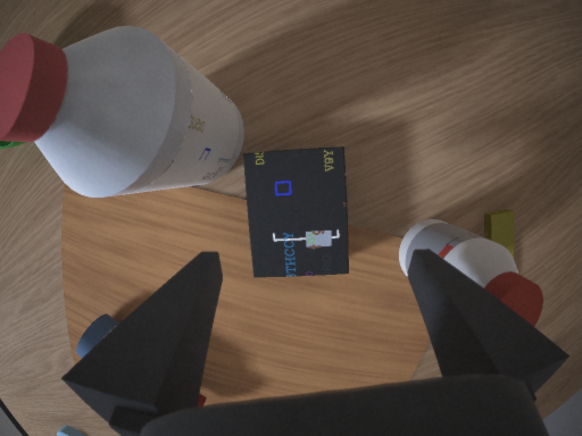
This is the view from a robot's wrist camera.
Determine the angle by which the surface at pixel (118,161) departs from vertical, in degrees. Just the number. 37
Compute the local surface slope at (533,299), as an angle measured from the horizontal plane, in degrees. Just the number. 0
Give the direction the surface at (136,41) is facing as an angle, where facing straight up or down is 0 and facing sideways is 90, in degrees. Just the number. 53
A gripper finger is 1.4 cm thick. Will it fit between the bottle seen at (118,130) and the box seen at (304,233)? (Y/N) N.
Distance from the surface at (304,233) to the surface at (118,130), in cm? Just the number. 10.9
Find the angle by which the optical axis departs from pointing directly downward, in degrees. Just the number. 10
